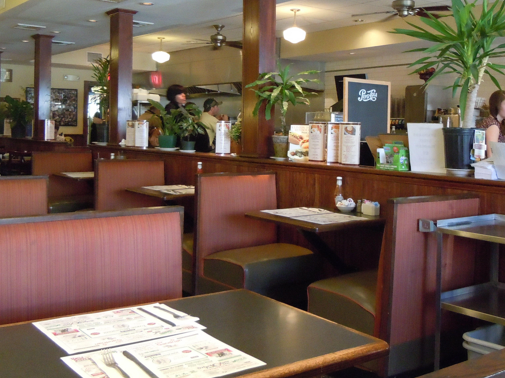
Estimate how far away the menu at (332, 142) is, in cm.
420.6
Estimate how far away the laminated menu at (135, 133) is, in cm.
651.6
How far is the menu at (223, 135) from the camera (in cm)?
497.0
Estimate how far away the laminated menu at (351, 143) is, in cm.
405.8
